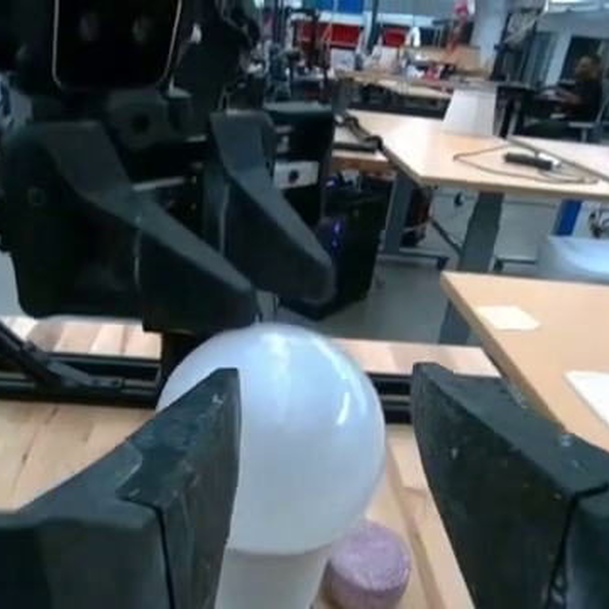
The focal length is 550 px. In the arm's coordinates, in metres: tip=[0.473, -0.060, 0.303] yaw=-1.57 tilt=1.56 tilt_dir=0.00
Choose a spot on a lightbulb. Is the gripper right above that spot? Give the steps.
Lightbulb: at (286, 422)
Spot straight below the gripper: (309, 519)
Offset right in the image ≈ -0.007 m
Offset up in the image ≈ 0.011 m
Image right, in the arm's axes = (cos(yaw), sin(yaw)) = (cos(-1.57), sin(-1.57)) = (0.001, -1.000)
Image up, in the arm's axes = (-sin(yaw), cos(yaw)) = (1.000, 0.001)
Move = offset right × image right + offset up × image up = -0.007 × (0.001, -1.000) + 0.011 × (1.000, 0.001) = (0.011, 0.007) m
Goal = tip + move = (0.473, -0.060) + (0.011, 0.007) = (0.484, -0.053) m
Distance to move = √(0.011² + 0.007²) = 0.013 m
Lined up (within 0.02 m)? 0.013 < 0.02, so yes
